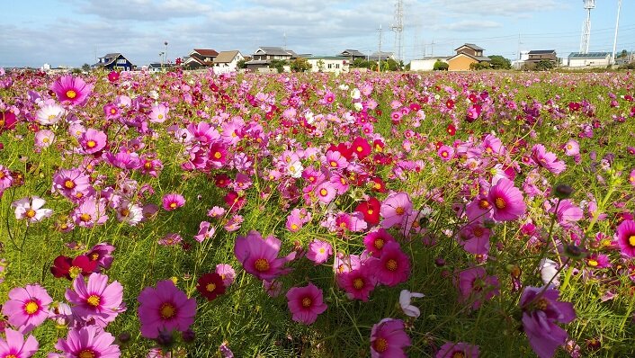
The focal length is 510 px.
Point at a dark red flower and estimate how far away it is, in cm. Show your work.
Location: (73, 266)
Edges: (50, 268), (96, 264)
Size in pixels = √((96 - 50)² + (268 - 264)²) = 46 px
True size ≈ 6.3 cm
Distance = focal length × true size / size in pixels = 510 × 6.3 / 46 = 69.8 cm
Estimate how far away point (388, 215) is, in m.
0.72
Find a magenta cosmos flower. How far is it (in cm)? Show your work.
Location: (261, 255)
Edges: (236, 239), (287, 272)
Size in pixels = √((287 - 236)² + (272 - 239)²) = 61 px
True size ≈ 8.3 cm
Distance = focal length × true size / size in pixels = 510 × 8.3 / 61 = 69.4 cm
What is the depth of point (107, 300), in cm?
69.3
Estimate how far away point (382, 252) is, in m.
0.71
